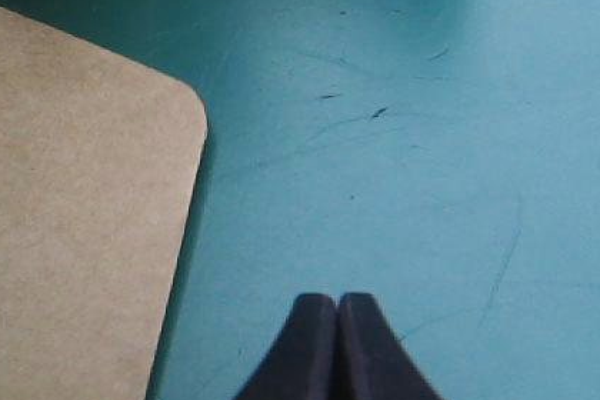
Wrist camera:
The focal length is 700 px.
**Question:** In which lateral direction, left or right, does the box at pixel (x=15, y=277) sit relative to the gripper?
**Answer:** left

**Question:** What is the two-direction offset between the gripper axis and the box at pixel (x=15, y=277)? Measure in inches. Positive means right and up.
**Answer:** (-3.7, -1.4)

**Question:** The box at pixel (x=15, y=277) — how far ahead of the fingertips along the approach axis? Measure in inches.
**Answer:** 3.2

